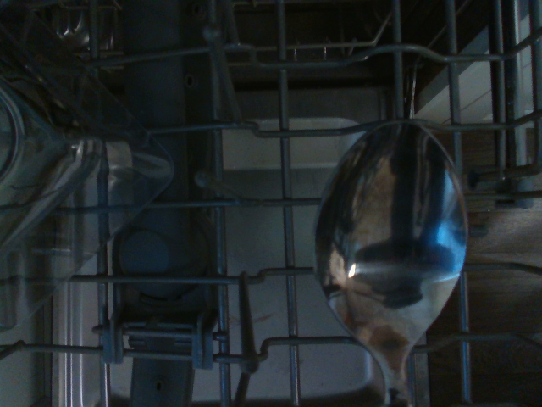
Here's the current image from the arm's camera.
[INFO] the spot at (190, 306) depth (centimetres): 22.8
[INFO] camera-to-spot at (135, 264) distance (centimetres): 22.0
[INFO] line length the spot at (135, 264) to the spot at (190, 306) (centimetres): 3.1
